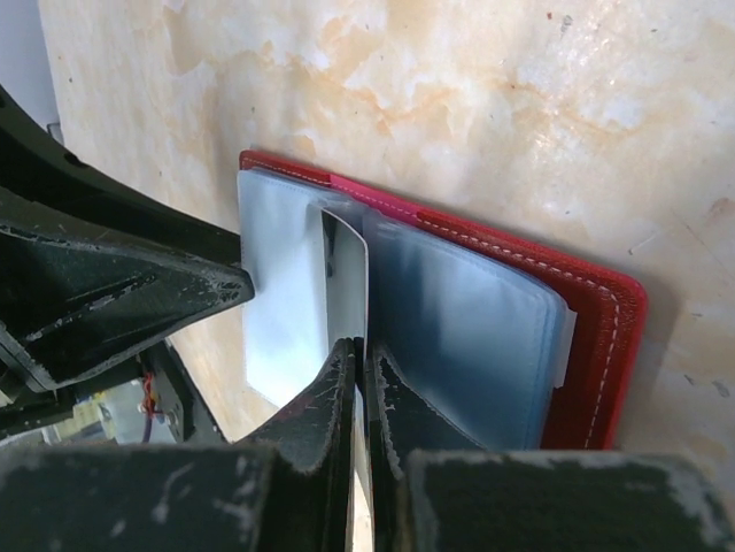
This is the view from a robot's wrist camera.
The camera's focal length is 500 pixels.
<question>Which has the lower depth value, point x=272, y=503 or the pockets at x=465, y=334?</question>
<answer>point x=272, y=503</answer>
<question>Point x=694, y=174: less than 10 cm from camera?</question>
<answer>yep</answer>
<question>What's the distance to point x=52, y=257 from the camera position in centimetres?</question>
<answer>17.0 cm</answer>
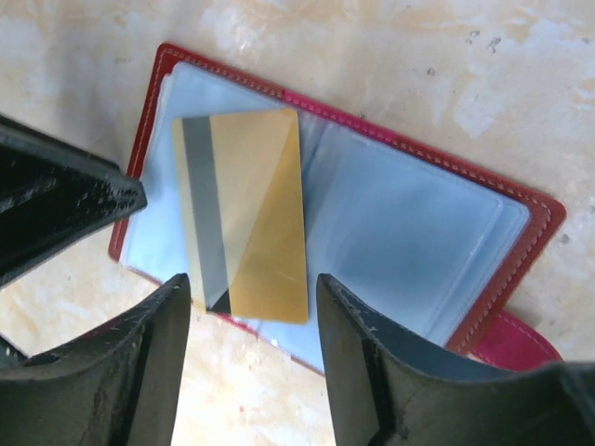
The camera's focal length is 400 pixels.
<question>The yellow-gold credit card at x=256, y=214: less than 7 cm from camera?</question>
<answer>nope</answer>
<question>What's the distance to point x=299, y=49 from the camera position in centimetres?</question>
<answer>14.7 cm</answer>
